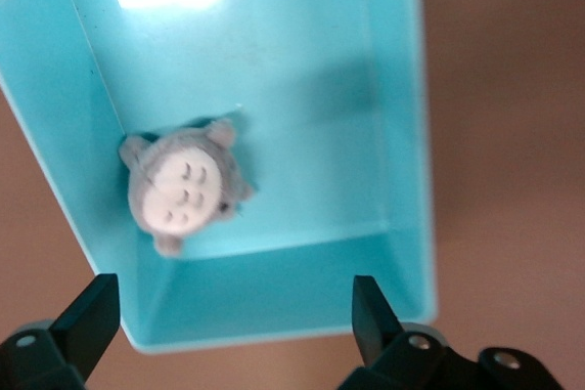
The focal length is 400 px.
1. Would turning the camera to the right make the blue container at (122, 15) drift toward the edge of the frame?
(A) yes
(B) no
(A)
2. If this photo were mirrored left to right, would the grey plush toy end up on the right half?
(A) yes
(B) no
(A)
